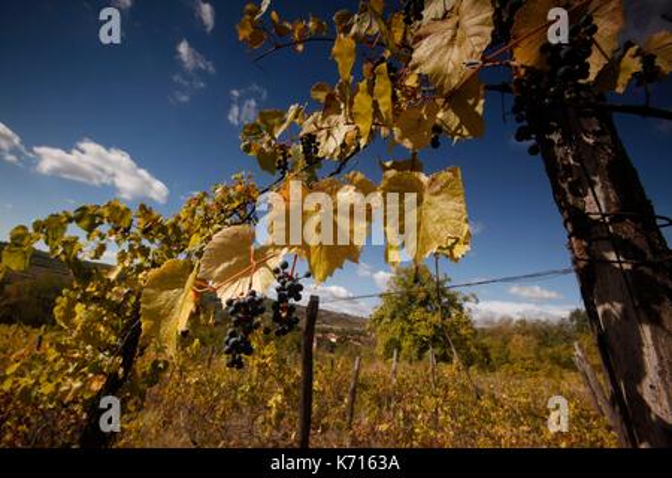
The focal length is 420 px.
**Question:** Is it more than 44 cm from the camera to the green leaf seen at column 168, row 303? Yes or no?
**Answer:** yes

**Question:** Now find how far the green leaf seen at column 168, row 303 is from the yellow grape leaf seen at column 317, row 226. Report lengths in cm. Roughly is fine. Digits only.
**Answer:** 23

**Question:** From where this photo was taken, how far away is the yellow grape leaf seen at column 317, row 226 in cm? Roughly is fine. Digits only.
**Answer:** 54

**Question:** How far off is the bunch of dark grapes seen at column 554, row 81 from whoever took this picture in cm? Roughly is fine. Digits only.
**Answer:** 54

